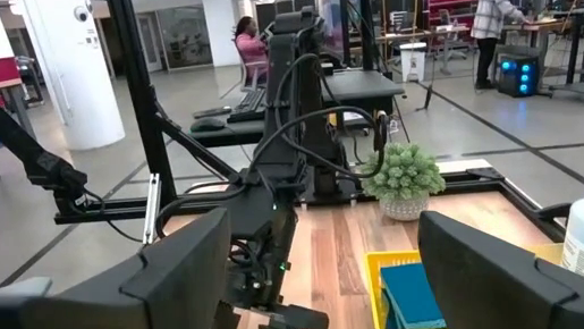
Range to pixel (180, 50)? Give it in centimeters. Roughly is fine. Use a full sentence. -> In camera coordinates, pixel (180, 50) has a depth of 517 centimeters.
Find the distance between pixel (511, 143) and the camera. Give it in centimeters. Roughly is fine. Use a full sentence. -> The camera sees pixel (511, 143) at a depth of 341 centimeters.
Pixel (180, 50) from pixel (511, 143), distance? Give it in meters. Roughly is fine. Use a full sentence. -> The estimated distance from pixel (511, 143) to pixel (180, 50) is 4.26 meters.
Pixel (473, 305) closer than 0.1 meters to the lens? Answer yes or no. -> Yes.
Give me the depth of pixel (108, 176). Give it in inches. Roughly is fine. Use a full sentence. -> Pixel (108, 176) sits 141 inches from the camera.
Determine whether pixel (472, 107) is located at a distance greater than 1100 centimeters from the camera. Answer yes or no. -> No.
